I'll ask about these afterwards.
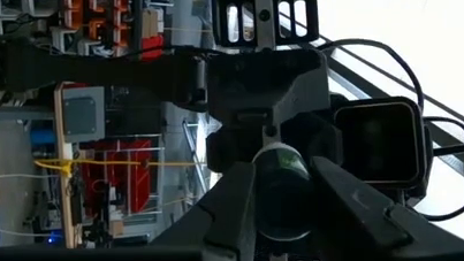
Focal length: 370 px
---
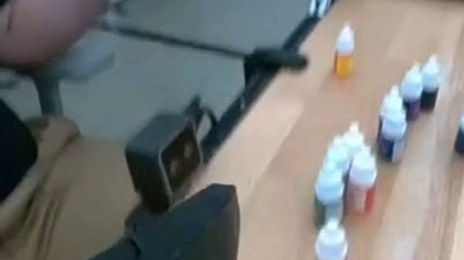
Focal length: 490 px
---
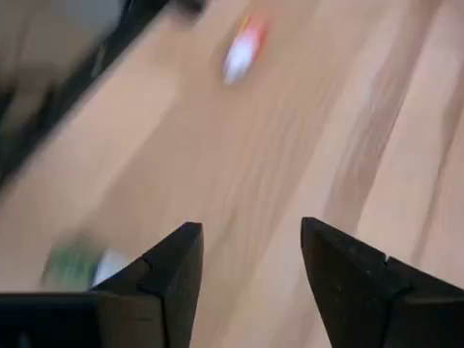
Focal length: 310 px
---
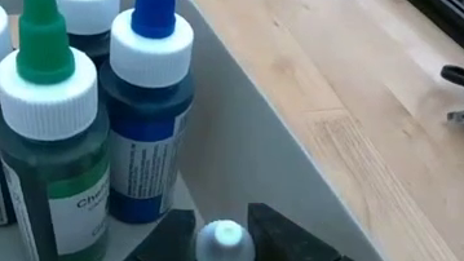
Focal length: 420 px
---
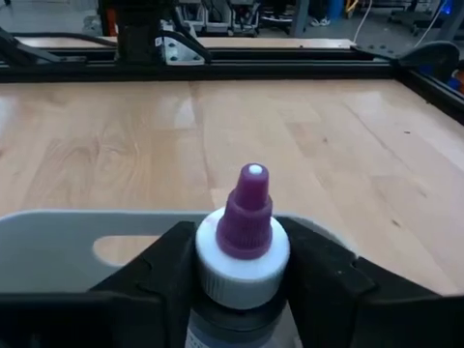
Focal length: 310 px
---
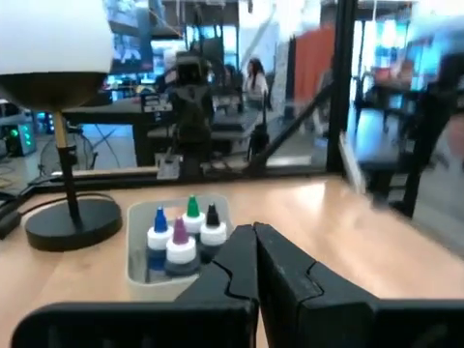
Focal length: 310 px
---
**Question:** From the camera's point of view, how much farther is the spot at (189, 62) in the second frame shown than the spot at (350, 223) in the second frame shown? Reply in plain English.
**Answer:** It's 1.76 m farther away.

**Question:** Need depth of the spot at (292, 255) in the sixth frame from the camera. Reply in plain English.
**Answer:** The depth is 0.08 m.

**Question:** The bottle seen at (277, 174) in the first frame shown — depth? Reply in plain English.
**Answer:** Estimated at 0.09 m.

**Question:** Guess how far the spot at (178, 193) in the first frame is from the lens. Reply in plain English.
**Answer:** I'd estimate 5.56 m.

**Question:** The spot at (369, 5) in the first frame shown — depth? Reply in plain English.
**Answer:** It's 3.21 m away.

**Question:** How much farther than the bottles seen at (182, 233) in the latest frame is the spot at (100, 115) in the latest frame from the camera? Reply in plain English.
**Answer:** Roughly 0.84 m farther from the camera.

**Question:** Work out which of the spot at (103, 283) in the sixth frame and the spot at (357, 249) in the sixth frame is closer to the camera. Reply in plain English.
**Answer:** The spot at (103, 283) in the sixth frame, by the look of it.

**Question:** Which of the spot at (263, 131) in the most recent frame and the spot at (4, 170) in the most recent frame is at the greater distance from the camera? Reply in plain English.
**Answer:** The spot at (4, 170) in the most recent frame sits farther back.

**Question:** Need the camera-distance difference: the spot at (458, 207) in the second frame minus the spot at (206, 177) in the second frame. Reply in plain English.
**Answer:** That's about -0.05 m.

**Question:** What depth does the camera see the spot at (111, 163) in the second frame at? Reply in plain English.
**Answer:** Roughly 0.73 m.

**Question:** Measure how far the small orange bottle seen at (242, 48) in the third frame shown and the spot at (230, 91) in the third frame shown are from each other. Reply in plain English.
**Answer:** ~0.03 m

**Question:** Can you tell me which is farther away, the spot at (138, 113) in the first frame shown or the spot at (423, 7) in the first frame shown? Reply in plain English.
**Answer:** The spot at (138, 113) in the first frame shown is the farther one.

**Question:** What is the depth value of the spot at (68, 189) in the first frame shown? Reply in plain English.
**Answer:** Depth: 2.48 m.

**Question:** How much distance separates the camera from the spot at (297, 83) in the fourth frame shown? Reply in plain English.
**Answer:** About 0.31 m.

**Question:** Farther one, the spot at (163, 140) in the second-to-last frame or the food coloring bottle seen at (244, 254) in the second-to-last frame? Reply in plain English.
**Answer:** The farther one is the spot at (163, 140) in the second-to-last frame.

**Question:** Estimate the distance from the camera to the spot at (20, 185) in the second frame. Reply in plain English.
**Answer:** Estimated at 0.68 m.

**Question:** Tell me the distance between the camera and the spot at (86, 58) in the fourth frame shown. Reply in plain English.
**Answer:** Estimated at 0.12 m.

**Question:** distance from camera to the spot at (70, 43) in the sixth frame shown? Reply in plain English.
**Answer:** I'd say 0.40 m.

